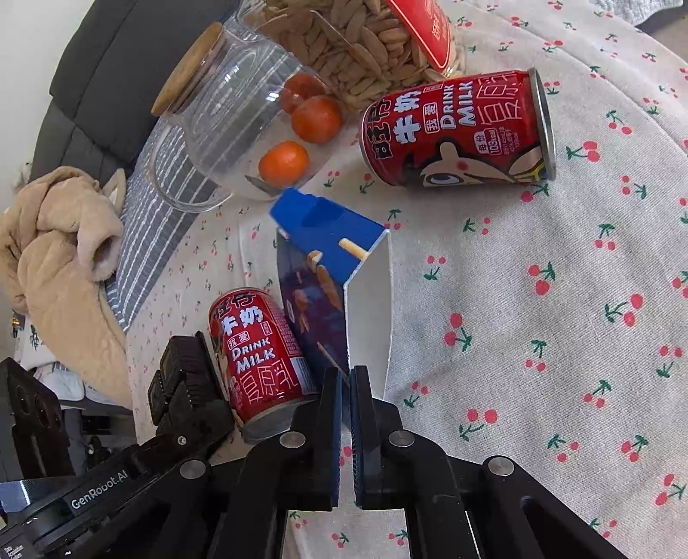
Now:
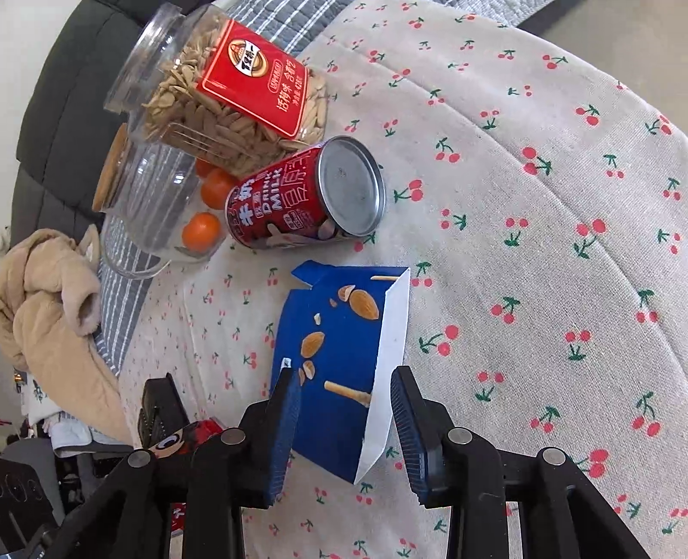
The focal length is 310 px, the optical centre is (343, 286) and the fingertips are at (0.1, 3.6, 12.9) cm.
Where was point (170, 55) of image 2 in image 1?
out of view
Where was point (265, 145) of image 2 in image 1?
[407, 70]
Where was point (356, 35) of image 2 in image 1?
[489, 0]
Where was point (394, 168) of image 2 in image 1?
[563, 125]
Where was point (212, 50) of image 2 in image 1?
out of view
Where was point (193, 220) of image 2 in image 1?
[278, 147]
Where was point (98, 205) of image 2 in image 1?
[163, 106]
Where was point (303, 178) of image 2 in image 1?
[515, 94]
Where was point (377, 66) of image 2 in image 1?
[522, 31]
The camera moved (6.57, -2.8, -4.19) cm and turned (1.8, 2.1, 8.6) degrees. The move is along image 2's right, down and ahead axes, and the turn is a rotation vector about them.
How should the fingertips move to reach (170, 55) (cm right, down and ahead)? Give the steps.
Match in image 1: out of view, so can't triangulate
Estimated depth ≈ 11.9 cm
Right of the camera ≈ -9.9 cm
Down from the camera ≈ -13.2 cm
From the fingertips = (right, down, depth) − fingertips = (-9.9, -13.2, 11.9) − (0.1, 3.6, 12.9) = (-10.0, -16.8, -1.0) cm
If I closed now, would that point be between the fingertips? no
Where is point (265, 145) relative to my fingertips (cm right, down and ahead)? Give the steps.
Match in image 1: (407, 70)
Lens distortion: too large to triangulate
Estimated depth ≈ 18.9 cm
Right of the camera ≈ -5.2 cm
Down from the camera ≈ -9.5 cm
From the fingertips = (right, down, depth) − fingertips = (-5.2, -9.5, 18.9) − (0.1, 3.6, 12.9) = (-5.3, -13.1, 6.0) cm
If I closed now, would that point be between the fingertips? no
